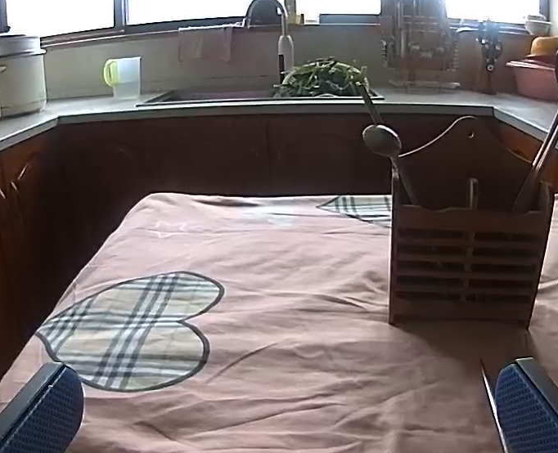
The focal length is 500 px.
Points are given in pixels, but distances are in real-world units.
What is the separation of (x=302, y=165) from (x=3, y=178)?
892 millimetres

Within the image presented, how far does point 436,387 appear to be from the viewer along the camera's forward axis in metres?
0.365

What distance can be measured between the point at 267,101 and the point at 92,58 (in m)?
0.972

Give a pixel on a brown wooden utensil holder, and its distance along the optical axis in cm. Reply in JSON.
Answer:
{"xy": [465, 257], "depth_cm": 42.4}

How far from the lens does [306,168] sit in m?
1.560

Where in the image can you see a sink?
(227, 96)

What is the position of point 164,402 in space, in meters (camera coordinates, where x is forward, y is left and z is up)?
(0.351, 0.085, -0.130)

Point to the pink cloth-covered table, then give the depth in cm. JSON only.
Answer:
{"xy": [276, 336], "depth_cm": 43.8}

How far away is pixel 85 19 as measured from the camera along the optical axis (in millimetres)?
2126

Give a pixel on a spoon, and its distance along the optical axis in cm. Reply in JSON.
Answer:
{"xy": [381, 145], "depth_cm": 43.3}

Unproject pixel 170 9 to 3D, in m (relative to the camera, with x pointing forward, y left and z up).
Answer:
(2.113, 0.495, 0.985)

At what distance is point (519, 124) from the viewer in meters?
1.242

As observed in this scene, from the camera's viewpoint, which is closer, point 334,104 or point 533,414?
point 533,414

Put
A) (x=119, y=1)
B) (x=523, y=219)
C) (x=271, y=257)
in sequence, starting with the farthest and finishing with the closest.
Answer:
(x=119, y=1) → (x=271, y=257) → (x=523, y=219)

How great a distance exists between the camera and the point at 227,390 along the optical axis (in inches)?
14.50

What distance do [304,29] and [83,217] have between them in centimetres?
111.1

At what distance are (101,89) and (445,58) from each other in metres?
1.425

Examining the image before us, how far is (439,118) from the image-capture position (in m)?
1.475

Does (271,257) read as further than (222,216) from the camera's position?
No

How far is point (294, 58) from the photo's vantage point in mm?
1940

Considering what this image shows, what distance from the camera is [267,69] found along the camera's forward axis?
1.948 meters
